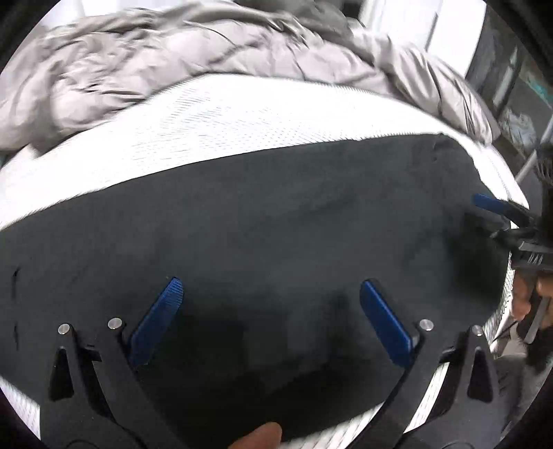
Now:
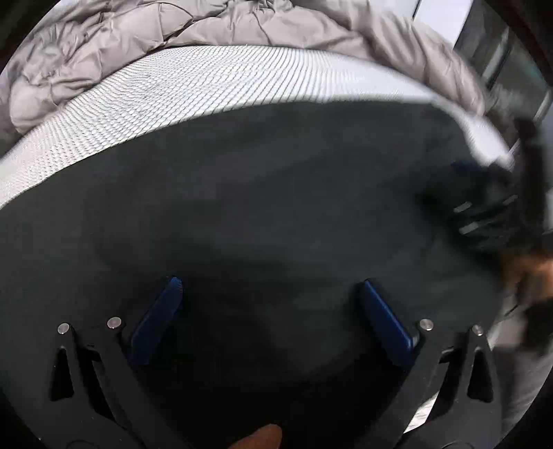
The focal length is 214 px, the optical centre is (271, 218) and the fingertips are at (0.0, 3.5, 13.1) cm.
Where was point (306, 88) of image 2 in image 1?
[338, 125]
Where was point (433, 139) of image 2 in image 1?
[445, 166]
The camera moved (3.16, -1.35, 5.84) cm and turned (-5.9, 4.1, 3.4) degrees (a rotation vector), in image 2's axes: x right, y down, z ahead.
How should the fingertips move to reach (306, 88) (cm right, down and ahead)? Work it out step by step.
Match in image 1: (338, 125)
Lens distortion: too large to triangulate
Depth by eye ≈ 25.2 cm
Right of the camera ≈ 4.9 cm
Down from the camera ≈ -18.0 cm
Offset = (right, down, depth) − fingertips = (4.9, -18.0, 25.2) − (0.0, 3.5, 13.1) = (4.9, -21.5, 12.1) cm
Between the fingers? no
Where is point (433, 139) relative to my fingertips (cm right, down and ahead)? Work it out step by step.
Match in image 1: (445, 166)
Lens distortion: too large to triangulate
Depth by eye ≈ 20.7 cm
Right of the camera ≈ 21.5 cm
Down from the camera ≈ -10.6 cm
Offset = (right, down, depth) − fingertips = (21.5, -10.6, 20.7) − (0.0, 3.5, 13.1) = (21.5, -14.1, 7.6) cm
Between the fingers? no
